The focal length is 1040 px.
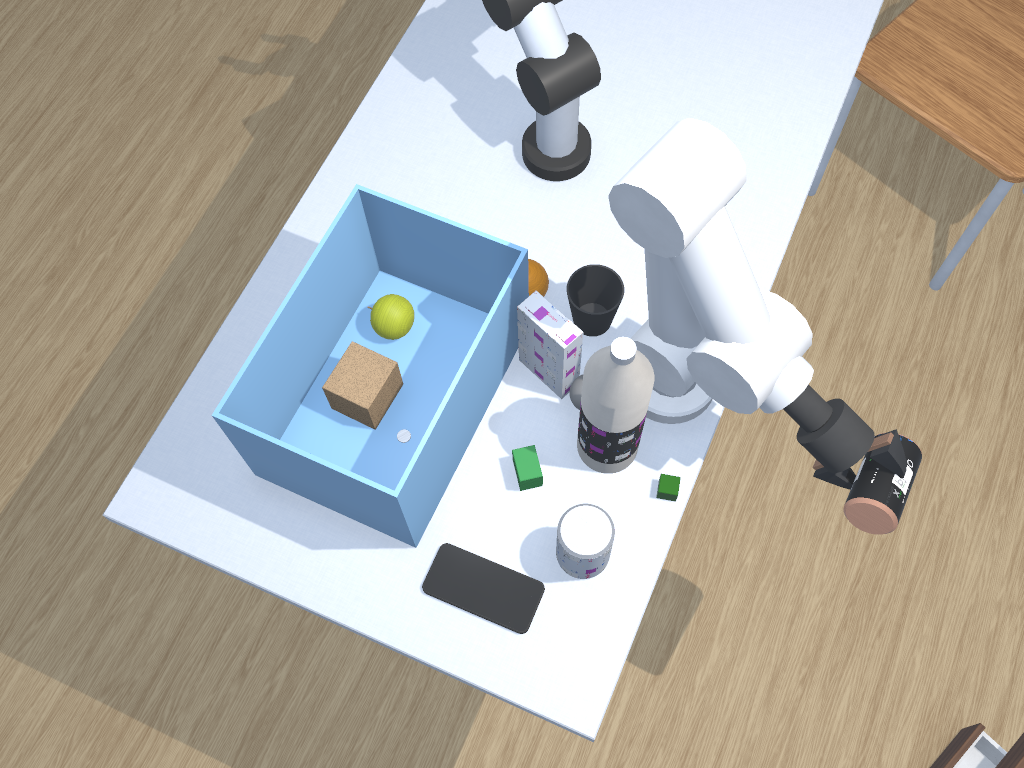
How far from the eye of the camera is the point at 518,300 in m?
1.448

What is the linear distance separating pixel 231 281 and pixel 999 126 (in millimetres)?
1742

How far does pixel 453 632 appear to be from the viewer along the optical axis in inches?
54.89

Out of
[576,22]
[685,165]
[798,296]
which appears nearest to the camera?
[685,165]

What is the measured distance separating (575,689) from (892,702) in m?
1.022

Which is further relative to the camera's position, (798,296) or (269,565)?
(798,296)

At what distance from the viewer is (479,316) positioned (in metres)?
1.591

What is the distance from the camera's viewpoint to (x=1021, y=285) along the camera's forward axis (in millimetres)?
2475

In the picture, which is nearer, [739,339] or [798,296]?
[739,339]

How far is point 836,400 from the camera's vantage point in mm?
1300

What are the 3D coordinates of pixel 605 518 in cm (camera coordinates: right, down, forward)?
(12.1, 17.3, 134.2)

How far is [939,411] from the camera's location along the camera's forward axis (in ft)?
7.692

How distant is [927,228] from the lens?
2547mm

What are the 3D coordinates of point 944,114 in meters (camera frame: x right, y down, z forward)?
(0.881, -0.549, 2.121)

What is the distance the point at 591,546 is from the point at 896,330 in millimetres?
1403

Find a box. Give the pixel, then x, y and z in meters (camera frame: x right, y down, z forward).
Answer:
(363, 385), at (-0.209, 0.002, 1.462)

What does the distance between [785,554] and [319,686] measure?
1012mm

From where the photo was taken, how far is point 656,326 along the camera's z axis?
134.6cm
